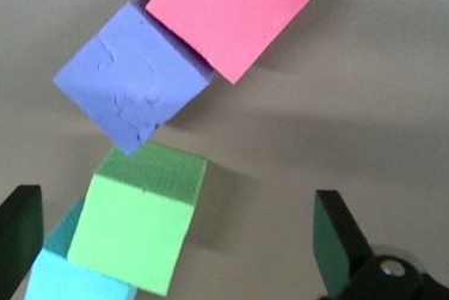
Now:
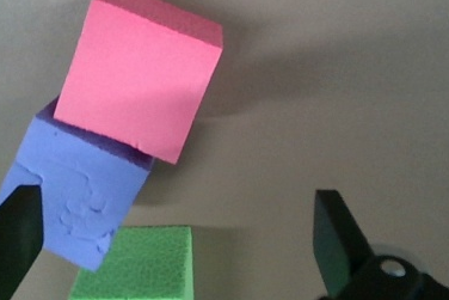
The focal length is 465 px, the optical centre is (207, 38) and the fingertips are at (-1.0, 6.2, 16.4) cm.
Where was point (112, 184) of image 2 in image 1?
[173, 83]
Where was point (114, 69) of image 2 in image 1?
out of view
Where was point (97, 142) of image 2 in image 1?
[173, 42]
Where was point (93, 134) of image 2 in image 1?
[173, 34]
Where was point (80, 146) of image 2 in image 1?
[158, 40]
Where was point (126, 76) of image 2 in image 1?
out of view
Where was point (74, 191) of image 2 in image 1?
[137, 79]
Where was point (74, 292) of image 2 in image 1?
[101, 169]
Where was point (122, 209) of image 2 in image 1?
[172, 109]
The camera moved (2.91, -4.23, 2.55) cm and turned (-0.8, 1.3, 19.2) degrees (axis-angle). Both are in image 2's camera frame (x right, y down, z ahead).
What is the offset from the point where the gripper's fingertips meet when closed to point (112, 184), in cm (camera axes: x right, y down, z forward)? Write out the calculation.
Match in image 1: (173, 83)
Lens distortion: small
Corrected for the turn = (173, 83) rotated by (0.8, -1.3, -19.2) degrees = (178, 87)
Disparity in y = 87 − 184 = -97 px
Pixels from centre = 87 − 38 = 49 px
Depth = (focal length × move down − pixels from centre × move ahead) / disparity = (465 × (-4.23) − 49 × 2.55) / (-97) = (-1966.95 − 124.95) / (-97) = -2091.9 / (-97) = 21.6 cm
Right of the camera = (x − centre x) × depth / focal length = (112 − 207) × 21.6 / 465 = -4.4 cm
Down from the camera = (y − centre y) × depth / focal length = (184 − 38) × 21.6 / 465 = 6.8 cm
From the fingertips = (right, down, depth) − fingertips = (-4.4, 6.8, 21.6) − (-1.0, 6.2, 16.4) = (-3.4, 0.6, 5.2) cm
Between the fingers? no
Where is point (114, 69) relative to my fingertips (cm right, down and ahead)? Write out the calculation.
Match in image 1: out of view, so can't triangulate
Depth by eye ≈ 20.4 cm
Right of the camera = (x − centre x) × depth / focal length = (114 − 207) × 20.4 / 465 = -4.1 cm
Down from the camera = (y − centre y) × depth / focal length = (69 − 38) × 20.4 / 465 = 1.4 cm
From the fingertips = (right, down, depth) − fingertips = (-4.1, 1.4, 20.4) − (-1.0, 6.2, 16.4) = (-3.1, -4.8, 4.0) cm
Between the fingers? no
